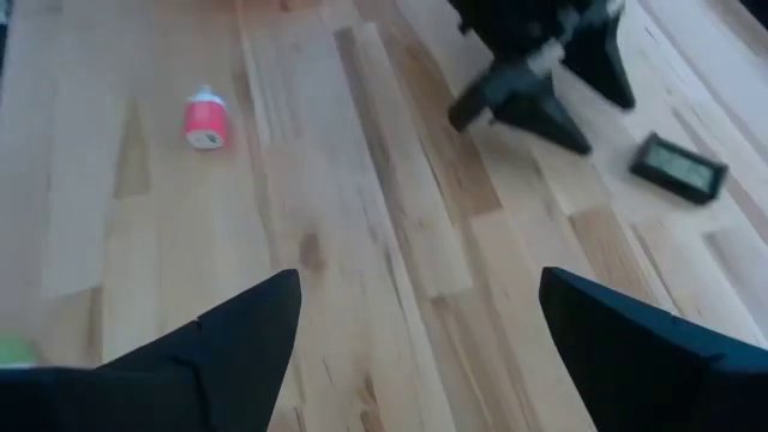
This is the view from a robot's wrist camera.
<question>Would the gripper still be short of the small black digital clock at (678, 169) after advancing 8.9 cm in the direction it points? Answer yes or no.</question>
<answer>Yes.</answer>
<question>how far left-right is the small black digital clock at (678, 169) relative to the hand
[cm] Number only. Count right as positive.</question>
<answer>21.6</answer>
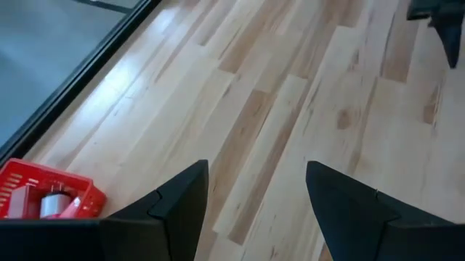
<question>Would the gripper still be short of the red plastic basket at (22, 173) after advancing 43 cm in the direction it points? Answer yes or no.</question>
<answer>No.</answer>
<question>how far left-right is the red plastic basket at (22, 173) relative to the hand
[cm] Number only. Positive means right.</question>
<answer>-32.6</answer>
